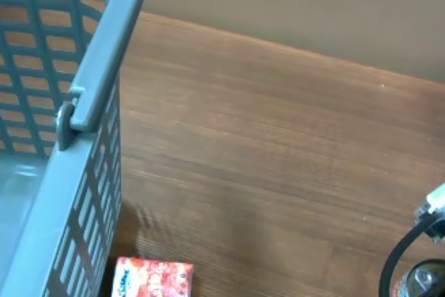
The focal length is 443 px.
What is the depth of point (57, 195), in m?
0.18
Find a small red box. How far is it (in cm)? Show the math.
Pixel: (151, 289)
Endpoints: (113, 285), (191, 293)
Size in pixels = √((191 - 113)² + (293 - 285)²) = 78 px
Actual size ≈ 7.2 cm
Depth = focal length × actual size / size in pixels = 443 × 7.2 / 78 = 40.9 cm
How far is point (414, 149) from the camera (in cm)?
52.2
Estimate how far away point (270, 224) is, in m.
0.47
